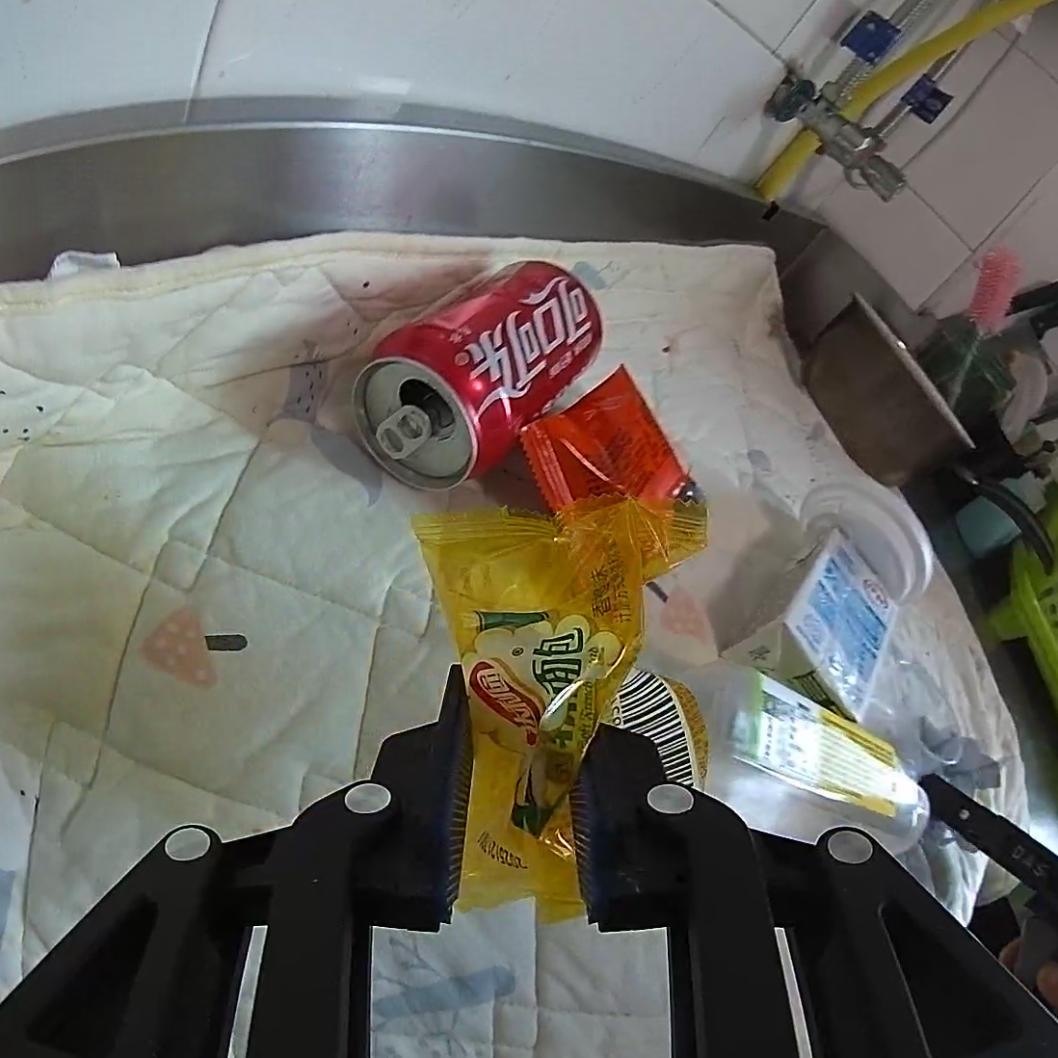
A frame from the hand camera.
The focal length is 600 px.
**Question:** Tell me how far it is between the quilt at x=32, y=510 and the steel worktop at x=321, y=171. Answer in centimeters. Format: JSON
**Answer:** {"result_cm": 15.2}

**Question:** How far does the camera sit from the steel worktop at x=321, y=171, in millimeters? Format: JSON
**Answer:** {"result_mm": 172}

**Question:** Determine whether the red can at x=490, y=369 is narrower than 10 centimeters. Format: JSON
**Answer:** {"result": true}

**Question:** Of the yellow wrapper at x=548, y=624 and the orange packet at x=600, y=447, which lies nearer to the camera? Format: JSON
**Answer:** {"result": "yellow wrapper"}

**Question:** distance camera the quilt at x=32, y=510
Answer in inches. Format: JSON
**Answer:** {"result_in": 5.8}

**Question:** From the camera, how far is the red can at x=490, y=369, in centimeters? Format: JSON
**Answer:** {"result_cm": 19.7}

